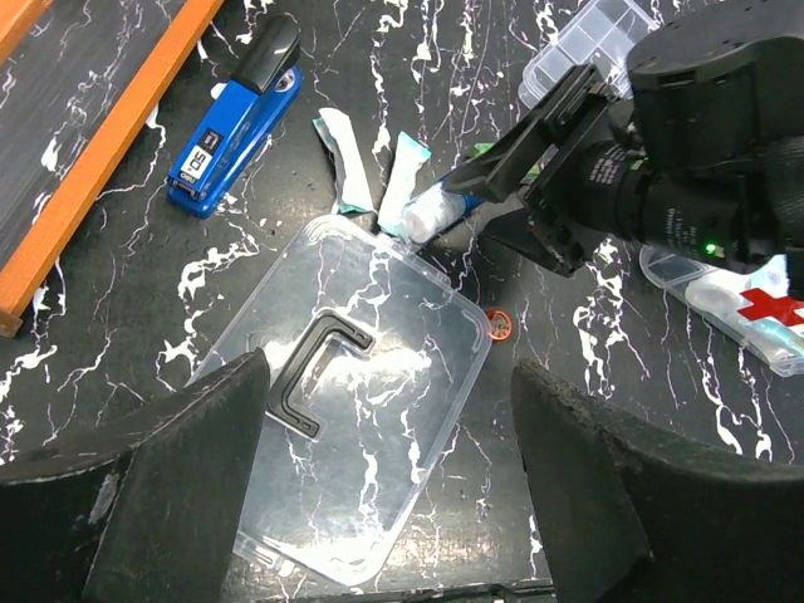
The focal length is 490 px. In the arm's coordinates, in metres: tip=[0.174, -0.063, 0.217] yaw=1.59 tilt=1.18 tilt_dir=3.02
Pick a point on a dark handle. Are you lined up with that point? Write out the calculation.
Dark handle: at (271, 53)
Spot straight below the gripper: (299, 410)
Offset right in the image ≈ -0.038 m
Offset up in the image ≈ 0.238 m
Image right, in the arm's axes = (cos(yaw), sin(yaw)) = (cos(1.59), sin(1.59)) = (-0.019, 1.000)
Image up, in the arm's axes = (-sin(yaw), cos(yaw)) = (-1.000, -0.019)
Move = offset right × image right + offset up × image up = -0.038 × (-0.019, 1.000) + 0.238 × (-1.000, -0.019) = (-0.237, -0.043) m
New position = tip + move = (0.174, -0.063) + (-0.237, -0.043) = (-0.063, -0.106) m
Length of the move = √((-0.237)² + (-0.043)²) = 0.241 m
Lined up (within 0.02 m)? 0.241 ≥ 0.02, so no
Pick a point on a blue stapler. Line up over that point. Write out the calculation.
Blue stapler: at (260, 91)
Spot straight below the gripper: (299, 410)
Offset right in the image ≈ -0.044 m
Offset up in the image ≈ 0.211 m
Image right, in the arm's axes = (cos(yaw), sin(yaw)) = (cos(1.59), sin(1.59)) = (-0.019, 1.000)
Image up, in the arm's axes = (-sin(yaw), cos(yaw)) = (-1.000, -0.019)
Move = offset right × image right + offset up × image up = -0.044 × (-0.019, 1.000) + 0.211 × (-1.000, -0.019) = (-0.210, -0.048) m
New position = tip + move = (0.174, -0.063) + (-0.210, -0.048) = (-0.036, -0.111) m
Length of the move = √((-0.210)² + (-0.048)²) = 0.215 m
Lined up already (within 0.02 m)? 0.215 ≥ 0.02, so no
